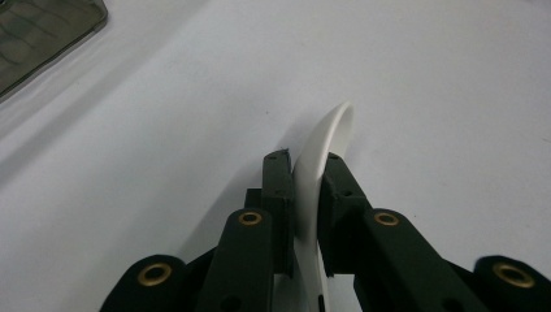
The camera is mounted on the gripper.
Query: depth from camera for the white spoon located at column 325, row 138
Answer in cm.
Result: 10 centimetres
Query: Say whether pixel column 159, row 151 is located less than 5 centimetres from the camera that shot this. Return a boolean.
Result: False
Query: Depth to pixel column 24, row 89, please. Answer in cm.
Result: 13 centimetres
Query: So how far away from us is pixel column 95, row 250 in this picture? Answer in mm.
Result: 102 millimetres
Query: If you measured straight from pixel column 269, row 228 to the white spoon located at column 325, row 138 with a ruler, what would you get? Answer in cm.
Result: 4 centimetres
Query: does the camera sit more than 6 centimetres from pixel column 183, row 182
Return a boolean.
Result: True
